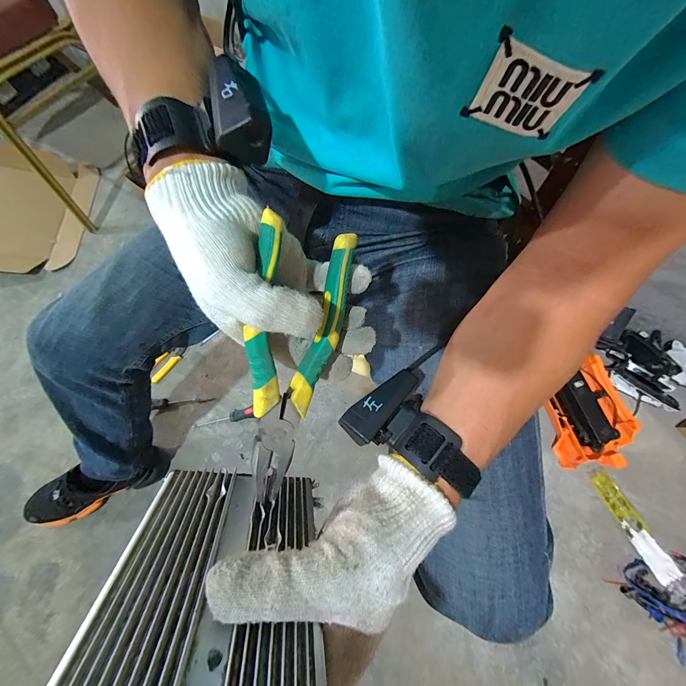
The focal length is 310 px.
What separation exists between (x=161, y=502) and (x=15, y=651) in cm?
76.7

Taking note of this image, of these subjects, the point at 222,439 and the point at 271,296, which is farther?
the point at 222,439

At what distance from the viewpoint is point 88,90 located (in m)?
1.15

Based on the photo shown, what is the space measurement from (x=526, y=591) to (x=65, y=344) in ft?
1.71

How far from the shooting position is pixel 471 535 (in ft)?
0.76

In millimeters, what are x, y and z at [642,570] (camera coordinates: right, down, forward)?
(605, 460, 637)

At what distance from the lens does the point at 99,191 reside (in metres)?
1.01

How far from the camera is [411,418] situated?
244 mm

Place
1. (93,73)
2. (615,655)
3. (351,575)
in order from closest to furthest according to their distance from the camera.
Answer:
(351,575) → (615,655) → (93,73)

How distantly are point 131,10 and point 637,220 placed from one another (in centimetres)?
34.9

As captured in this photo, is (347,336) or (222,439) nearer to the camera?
(347,336)

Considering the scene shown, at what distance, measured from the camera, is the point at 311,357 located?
0.23 meters

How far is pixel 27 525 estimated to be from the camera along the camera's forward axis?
67.0cm

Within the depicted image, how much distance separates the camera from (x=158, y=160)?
0.21 m

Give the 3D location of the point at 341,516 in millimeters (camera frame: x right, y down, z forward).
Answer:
(-1, 109, 198)

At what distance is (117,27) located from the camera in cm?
21.2

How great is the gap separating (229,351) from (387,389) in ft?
2.21

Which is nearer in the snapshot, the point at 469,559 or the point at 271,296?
the point at 271,296

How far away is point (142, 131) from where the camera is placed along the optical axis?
210 millimetres

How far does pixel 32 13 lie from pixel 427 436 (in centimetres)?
120.0

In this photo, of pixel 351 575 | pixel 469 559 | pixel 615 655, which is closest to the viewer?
pixel 351 575

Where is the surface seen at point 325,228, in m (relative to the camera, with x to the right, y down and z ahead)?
(-0.018, -0.119, 0.326)

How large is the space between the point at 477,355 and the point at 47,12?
1213 millimetres
